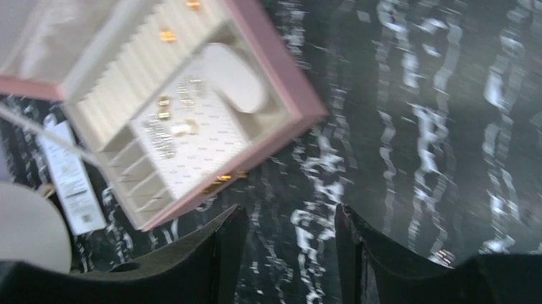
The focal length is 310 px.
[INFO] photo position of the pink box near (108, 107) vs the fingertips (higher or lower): higher
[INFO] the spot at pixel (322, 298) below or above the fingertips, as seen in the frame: below
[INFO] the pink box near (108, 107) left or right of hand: left
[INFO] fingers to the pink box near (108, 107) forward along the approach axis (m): 0.196
